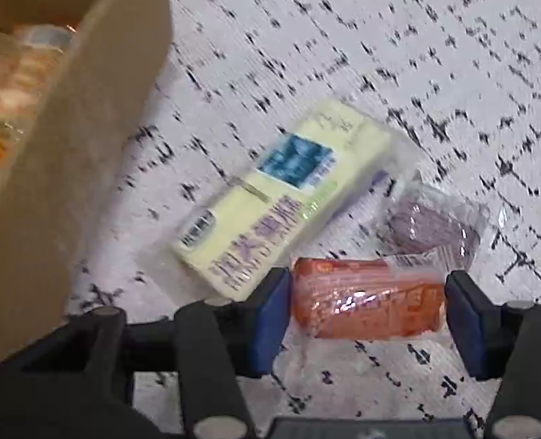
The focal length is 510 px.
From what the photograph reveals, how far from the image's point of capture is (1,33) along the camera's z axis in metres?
0.251

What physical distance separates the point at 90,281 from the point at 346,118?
13.9 centimetres

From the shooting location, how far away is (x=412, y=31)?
0.290m

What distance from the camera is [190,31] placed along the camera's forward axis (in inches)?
10.65

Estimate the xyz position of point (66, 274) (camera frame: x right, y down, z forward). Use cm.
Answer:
(-7.7, 2.2, 18.0)

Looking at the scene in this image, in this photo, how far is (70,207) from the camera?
0.565 feet

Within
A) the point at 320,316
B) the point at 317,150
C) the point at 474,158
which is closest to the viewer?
the point at 320,316

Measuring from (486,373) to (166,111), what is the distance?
0.202 m

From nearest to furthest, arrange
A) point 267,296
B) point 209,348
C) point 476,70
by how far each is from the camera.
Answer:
1. point 209,348
2. point 267,296
3. point 476,70

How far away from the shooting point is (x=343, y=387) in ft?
0.665

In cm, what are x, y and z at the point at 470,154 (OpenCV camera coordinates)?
(10.8, -3.4, 26.0)

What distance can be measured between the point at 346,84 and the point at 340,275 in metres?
0.154

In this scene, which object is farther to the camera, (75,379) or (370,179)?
(370,179)

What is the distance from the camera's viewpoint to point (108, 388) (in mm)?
74

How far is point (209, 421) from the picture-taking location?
0.069 m

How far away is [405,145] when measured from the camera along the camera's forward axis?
0.838 ft

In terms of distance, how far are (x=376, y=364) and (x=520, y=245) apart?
0.100m

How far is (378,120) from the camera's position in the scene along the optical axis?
25.9 centimetres

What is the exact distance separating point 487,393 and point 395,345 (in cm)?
4.9

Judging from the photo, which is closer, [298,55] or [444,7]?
[298,55]

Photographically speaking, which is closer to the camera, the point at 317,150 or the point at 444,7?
the point at 317,150

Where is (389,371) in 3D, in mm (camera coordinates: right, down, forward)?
(49, 66, 207)

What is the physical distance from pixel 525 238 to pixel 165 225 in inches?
7.05
